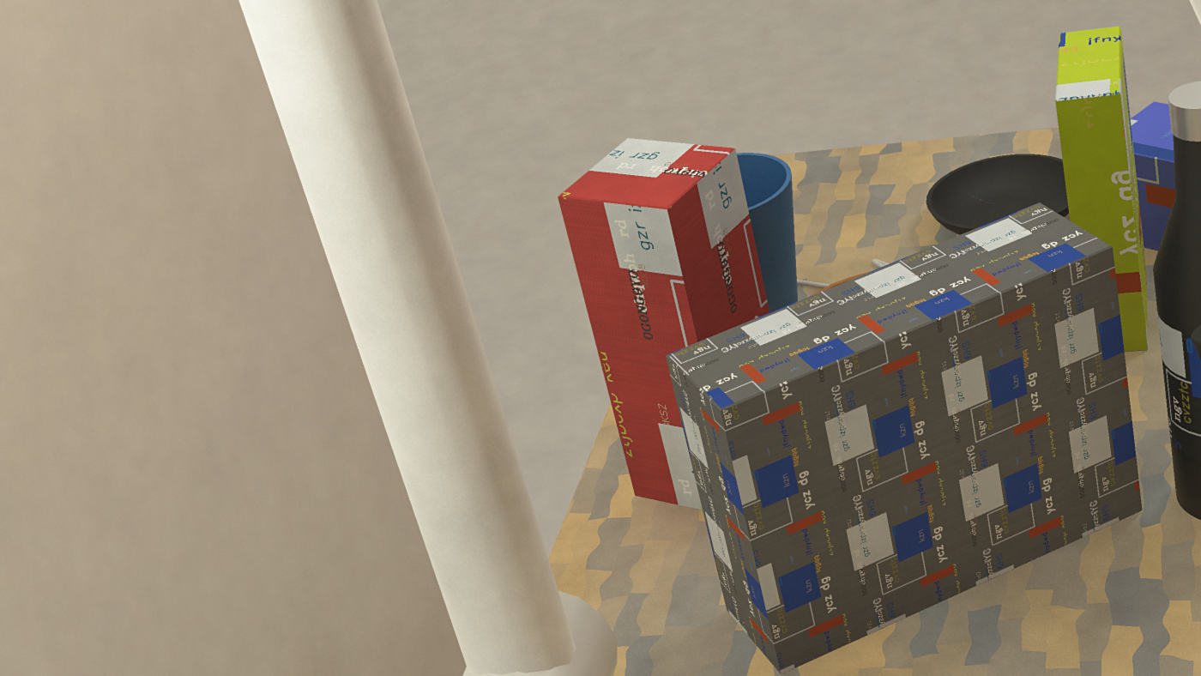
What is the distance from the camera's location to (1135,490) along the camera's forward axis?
43.01 inches

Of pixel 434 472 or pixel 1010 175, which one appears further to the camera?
pixel 1010 175

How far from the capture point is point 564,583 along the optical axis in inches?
45.63

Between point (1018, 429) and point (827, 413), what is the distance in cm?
11.3

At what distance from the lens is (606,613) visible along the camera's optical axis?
1127mm

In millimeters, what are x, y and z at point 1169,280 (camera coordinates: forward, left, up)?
(1020, -278, 28)

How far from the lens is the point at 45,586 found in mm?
1191

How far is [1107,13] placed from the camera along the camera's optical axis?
12.362 feet

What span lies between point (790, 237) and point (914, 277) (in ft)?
0.91

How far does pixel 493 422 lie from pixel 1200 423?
42.8cm

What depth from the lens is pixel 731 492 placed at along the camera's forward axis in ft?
3.31

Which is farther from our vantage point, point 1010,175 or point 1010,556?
point 1010,175

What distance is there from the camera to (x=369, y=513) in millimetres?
1619

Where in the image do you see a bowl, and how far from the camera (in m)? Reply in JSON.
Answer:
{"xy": [997, 190], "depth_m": 1.426}

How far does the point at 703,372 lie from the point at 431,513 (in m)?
0.24

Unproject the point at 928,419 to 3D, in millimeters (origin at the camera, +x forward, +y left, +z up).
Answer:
(1021, -160, -40)

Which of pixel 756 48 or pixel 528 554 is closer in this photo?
pixel 528 554

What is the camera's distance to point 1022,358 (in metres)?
1.03
